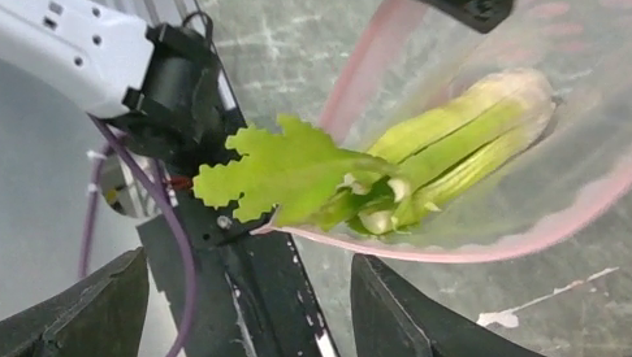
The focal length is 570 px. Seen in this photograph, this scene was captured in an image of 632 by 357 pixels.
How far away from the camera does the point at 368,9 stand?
0.53m

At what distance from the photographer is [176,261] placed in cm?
48.4

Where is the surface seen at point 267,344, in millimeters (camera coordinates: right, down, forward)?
(-40, 135, 453)

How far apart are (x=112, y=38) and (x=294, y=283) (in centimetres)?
23.8

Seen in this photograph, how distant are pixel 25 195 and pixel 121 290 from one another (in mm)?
479

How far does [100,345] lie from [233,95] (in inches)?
17.33

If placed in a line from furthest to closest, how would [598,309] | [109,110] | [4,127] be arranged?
[4,127] > [598,309] > [109,110]

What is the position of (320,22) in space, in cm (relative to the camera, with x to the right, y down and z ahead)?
(0.3, -14.6, 53.6)

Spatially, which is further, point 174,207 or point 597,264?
point 174,207

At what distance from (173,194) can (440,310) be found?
42.8cm

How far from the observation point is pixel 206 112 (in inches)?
16.00

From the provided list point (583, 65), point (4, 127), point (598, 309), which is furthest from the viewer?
point (4, 127)

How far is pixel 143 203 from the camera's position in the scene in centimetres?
50.4

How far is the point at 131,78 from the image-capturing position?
0.36 metres

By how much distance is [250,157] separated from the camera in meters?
0.19

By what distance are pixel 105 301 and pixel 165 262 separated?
0.39 meters

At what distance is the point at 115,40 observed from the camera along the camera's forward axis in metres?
0.35

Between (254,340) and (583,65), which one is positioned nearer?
(254,340)

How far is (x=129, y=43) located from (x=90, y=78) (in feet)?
0.12

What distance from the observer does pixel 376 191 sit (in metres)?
0.23

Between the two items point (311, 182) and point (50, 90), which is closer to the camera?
point (311, 182)

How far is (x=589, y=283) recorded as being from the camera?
43.3 centimetres

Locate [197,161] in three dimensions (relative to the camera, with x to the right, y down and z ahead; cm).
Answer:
(-10.2, -1.4, 47.6)
